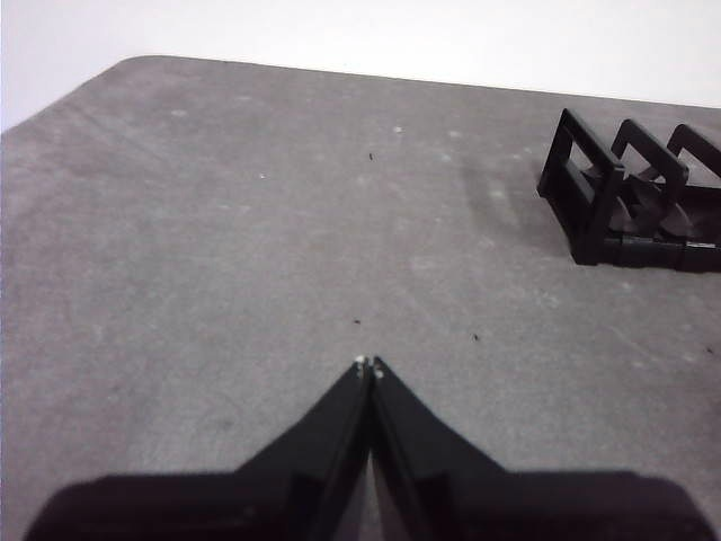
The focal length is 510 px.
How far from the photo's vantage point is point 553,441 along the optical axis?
25.6cm

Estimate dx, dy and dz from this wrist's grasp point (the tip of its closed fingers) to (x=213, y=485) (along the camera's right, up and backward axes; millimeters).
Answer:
(-17, 4, 77)

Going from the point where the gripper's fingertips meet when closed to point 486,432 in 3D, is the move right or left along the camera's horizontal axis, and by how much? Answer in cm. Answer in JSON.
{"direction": "right", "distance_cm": 5.9}

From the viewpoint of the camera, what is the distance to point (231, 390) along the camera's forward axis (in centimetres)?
26.3

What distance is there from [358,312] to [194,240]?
13.6cm

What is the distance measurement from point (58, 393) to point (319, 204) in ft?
0.772

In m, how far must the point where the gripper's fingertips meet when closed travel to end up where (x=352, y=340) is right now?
0.167

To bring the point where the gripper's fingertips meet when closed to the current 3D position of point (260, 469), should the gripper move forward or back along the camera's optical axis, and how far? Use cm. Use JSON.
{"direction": "back", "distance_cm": 5.4}

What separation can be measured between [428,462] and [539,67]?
0.758 metres

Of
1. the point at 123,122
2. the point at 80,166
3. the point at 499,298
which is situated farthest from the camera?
the point at 123,122

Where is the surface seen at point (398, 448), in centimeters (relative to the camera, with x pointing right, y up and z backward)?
(0.5, -3.0, -8.6)

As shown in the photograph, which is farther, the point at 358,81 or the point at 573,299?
the point at 358,81

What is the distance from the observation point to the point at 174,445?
9.25 inches

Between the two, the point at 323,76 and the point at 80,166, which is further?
the point at 323,76

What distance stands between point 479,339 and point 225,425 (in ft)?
0.502

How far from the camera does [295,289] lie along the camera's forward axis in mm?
333

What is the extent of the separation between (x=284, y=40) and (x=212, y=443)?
62.3 centimetres

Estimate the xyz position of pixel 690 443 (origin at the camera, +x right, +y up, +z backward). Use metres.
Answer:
(0.164, -0.088, -0.262)

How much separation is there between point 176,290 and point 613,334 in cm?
27.6

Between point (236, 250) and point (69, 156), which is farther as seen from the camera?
point (69, 156)

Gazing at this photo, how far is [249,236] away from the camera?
1.235 feet

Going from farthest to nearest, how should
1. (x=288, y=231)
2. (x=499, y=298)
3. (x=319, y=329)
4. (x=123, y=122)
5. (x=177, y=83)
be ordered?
(x=177, y=83) → (x=123, y=122) → (x=288, y=231) → (x=499, y=298) → (x=319, y=329)

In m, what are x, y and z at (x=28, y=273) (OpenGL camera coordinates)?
(-0.214, -0.001, -0.323)

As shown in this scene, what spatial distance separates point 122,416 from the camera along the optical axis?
245 mm

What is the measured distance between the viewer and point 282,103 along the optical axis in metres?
0.612

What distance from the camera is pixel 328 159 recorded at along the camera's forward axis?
1.626 ft

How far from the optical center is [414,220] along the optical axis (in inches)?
16.43
